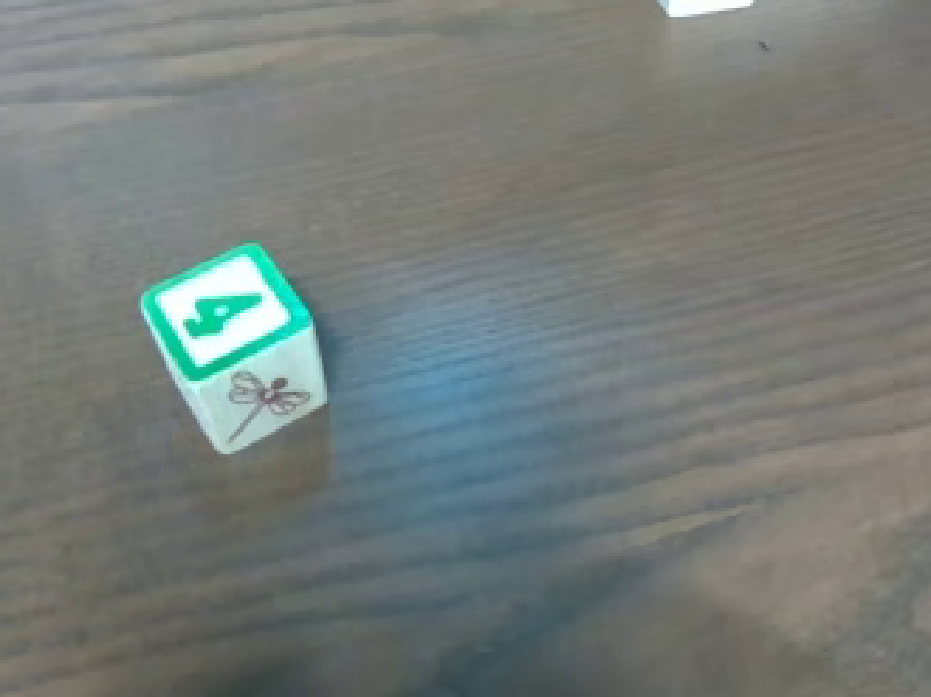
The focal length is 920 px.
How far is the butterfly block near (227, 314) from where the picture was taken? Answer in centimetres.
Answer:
19.8
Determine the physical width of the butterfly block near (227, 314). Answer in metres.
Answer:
0.031
